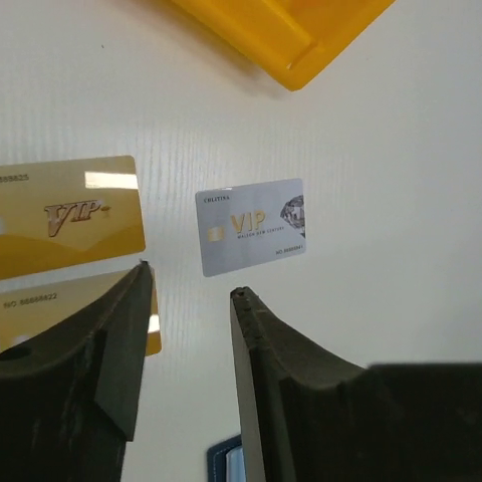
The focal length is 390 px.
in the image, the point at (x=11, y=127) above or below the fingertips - above
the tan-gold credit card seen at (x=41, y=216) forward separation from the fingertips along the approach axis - 0.06 m
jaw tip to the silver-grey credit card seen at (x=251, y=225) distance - 0.12 m
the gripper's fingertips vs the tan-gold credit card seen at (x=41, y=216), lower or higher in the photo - lower
